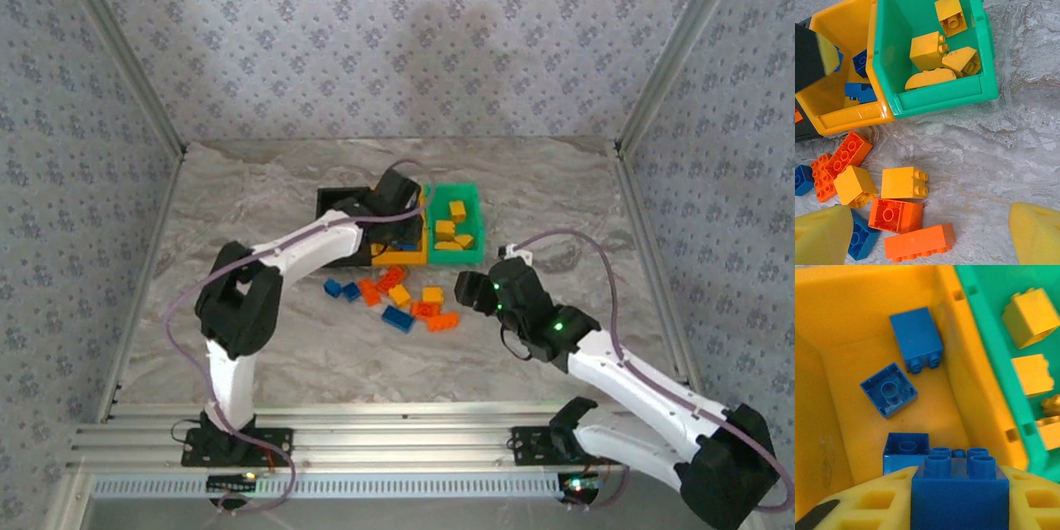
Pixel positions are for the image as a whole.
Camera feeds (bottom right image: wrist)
Q1. If you want to line up with the yellow-orange bin near <843, 299>, is it a left or a right move?
A1. Left

Q2. In this image, is the blue lego near <960, 497> less than 3.7 centimetres from the tips of the fingers?
A2. Yes

Q3. Estimate how much forward motion is left before the fingertips come level with the yellow-orange bin near <843, 299>.
A3. 7.8 centimetres

